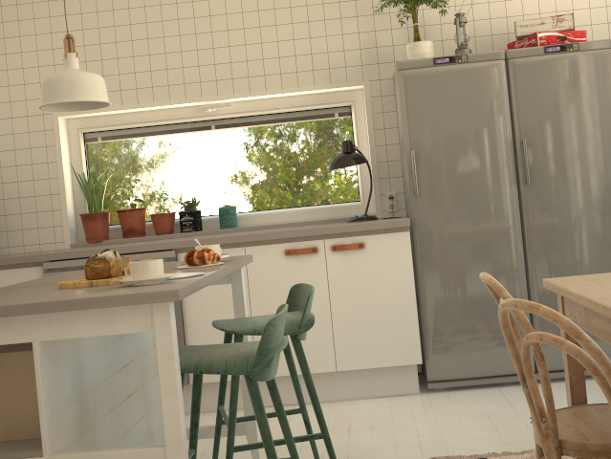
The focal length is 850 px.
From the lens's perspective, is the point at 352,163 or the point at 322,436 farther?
the point at 352,163

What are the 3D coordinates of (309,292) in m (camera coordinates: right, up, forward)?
(0.01, -0.23, 3.11)

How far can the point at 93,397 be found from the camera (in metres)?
2.60

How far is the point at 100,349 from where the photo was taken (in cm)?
271

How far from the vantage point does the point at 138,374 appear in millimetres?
3099

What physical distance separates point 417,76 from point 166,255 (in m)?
1.62

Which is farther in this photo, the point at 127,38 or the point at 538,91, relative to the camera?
the point at 127,38

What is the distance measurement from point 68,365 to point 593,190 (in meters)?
2.98

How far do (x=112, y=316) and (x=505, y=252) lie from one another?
2.71m

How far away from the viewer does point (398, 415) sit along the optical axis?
410 centimetres

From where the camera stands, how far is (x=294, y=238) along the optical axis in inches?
176

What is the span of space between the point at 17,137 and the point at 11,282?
101 centimetres

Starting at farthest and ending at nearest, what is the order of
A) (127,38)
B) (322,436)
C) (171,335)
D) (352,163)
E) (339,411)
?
(127,38), (352,163), (339,411), (322,436), (171,335)

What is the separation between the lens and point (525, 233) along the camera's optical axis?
441 cm

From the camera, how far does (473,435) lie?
11.9ft

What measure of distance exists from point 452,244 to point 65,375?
8.28 feet

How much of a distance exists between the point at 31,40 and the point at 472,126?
2673mm

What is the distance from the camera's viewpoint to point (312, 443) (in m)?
3.36

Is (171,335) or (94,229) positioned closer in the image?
(171,335)

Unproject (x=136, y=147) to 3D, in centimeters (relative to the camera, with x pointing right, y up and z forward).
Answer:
(-104, 50, 524)

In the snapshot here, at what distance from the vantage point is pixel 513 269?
14.5ft

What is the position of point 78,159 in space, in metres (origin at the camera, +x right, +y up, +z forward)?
(-1.39, 0.43, 5.23)

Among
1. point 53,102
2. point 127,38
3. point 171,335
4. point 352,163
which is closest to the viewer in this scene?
point 171,335
